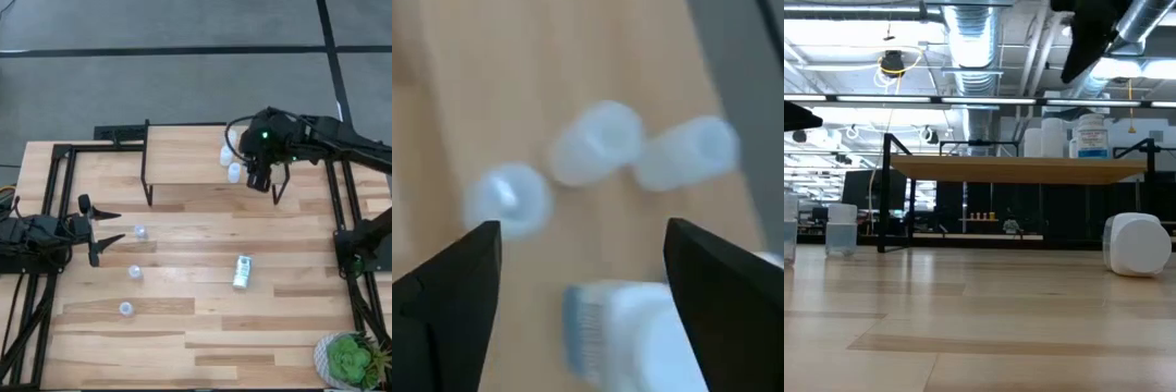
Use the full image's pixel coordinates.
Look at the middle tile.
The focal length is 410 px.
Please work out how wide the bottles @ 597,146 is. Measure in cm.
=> 3.1 cm
